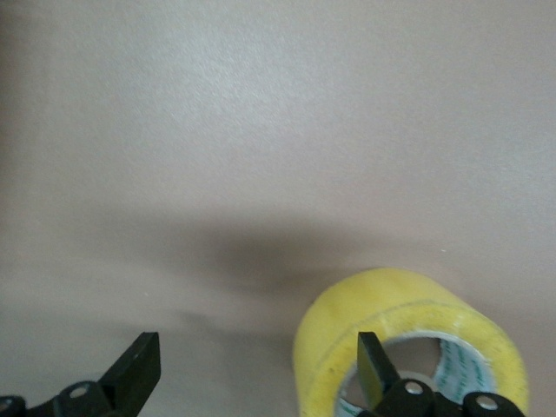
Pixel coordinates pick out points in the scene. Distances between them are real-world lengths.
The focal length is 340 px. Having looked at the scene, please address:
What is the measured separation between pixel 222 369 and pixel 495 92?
0.220m

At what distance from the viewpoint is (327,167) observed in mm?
184

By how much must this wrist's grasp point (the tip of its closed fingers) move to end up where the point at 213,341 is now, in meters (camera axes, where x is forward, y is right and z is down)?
(0.030, -0.029, 0.013)

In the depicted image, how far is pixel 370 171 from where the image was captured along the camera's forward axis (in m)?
0.186

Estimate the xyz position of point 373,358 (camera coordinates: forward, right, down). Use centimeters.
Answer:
(12.7, 3.5, 5.5)

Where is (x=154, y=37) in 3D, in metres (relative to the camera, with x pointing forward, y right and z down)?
(0.168, -0.064, -0.088)

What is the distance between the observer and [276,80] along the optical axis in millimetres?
175

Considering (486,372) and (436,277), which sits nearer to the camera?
(486,372)

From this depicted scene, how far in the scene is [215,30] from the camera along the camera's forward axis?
17.0 cm

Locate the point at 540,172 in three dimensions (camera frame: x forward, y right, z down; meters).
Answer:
(0.192, 0.150, -0.023)

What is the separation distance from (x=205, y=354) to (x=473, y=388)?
147 mm

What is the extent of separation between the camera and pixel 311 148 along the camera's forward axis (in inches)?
7.16

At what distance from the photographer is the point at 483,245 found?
0.646ft

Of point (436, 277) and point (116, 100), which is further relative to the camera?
point (436, 277)

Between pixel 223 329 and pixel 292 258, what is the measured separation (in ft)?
0.188

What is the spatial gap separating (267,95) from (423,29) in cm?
9.0

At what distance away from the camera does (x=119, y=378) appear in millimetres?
114

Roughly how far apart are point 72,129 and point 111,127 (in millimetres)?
20

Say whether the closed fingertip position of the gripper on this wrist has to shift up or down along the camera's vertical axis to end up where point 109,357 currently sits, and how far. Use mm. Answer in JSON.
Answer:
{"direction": "down", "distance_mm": 21}

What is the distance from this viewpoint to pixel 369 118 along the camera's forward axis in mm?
181

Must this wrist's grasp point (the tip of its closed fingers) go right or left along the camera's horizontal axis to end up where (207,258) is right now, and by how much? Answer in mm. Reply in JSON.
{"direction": "left", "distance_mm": 30}

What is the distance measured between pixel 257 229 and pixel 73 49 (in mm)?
129

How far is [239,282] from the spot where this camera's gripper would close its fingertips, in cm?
3.7

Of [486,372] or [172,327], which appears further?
[172,327]

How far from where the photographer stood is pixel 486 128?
0.186m
